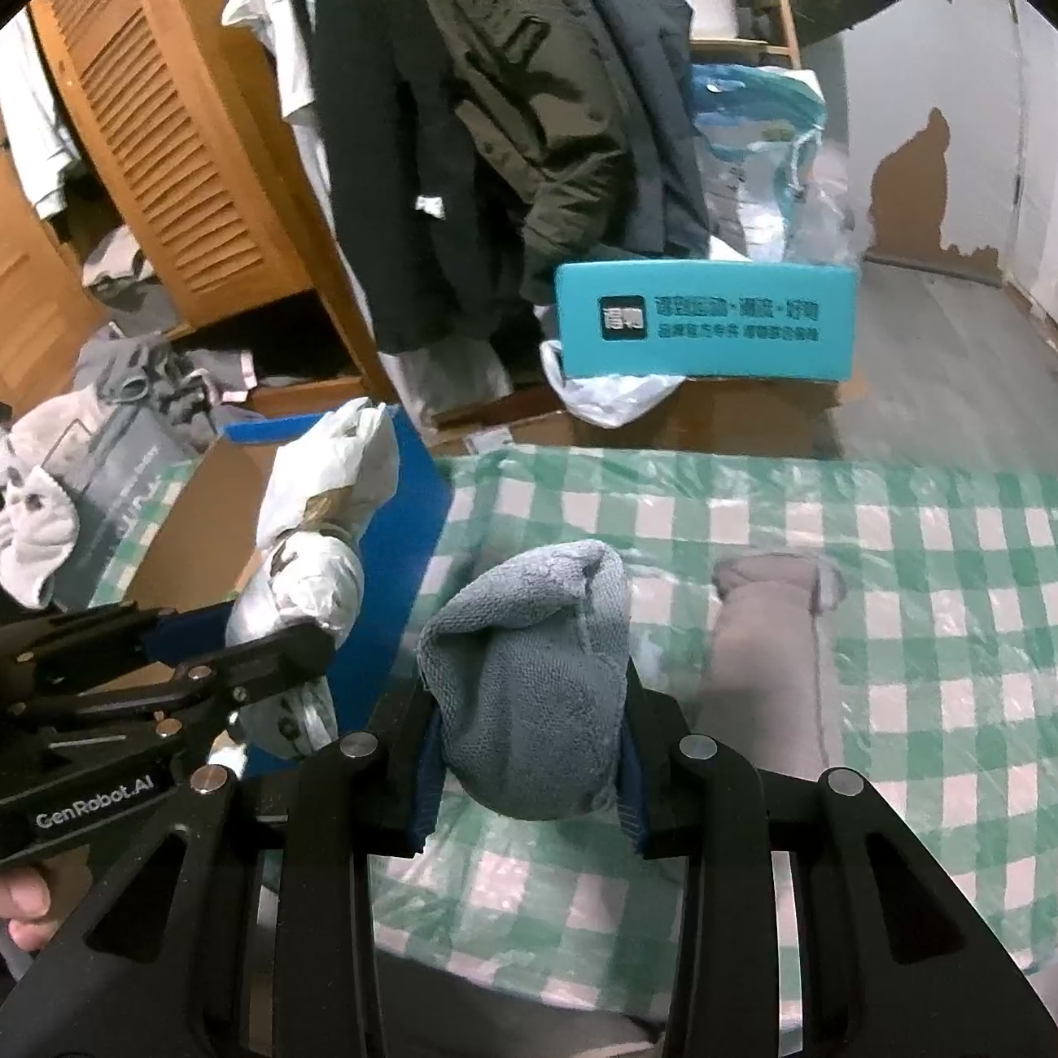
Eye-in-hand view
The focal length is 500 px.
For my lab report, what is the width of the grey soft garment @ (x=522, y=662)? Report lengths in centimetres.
It's about 3.9 cm across.
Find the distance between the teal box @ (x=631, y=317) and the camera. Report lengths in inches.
20.0 in.
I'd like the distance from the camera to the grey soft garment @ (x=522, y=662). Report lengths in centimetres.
About 8.9 cm.
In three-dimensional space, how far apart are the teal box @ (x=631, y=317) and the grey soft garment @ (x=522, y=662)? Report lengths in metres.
Roughly 0.502 m.
